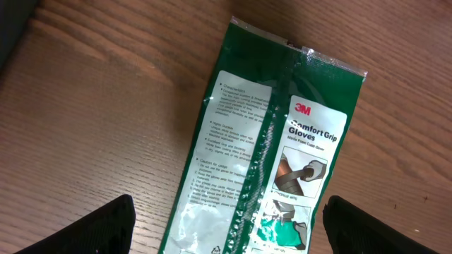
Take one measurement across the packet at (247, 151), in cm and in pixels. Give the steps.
Physical span ~ 13.4 cm
Edges: (194, 134), (329, 178)
Span in the image = sqrt((329 - 194)**2 + (178 - 134)**2) = 142 px
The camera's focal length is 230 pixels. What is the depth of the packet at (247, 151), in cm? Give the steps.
Distance = focal length * physical span / span in the image = 230 * 13.4 / 142 = 21.7 cm
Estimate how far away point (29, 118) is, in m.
0.187
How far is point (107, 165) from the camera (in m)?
0.197
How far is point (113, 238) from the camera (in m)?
0.081
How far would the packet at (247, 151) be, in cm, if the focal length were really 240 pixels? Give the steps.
Distance = focal length * physical span / span in the image = 240 * 13.4 / 142 = 22.6 cm
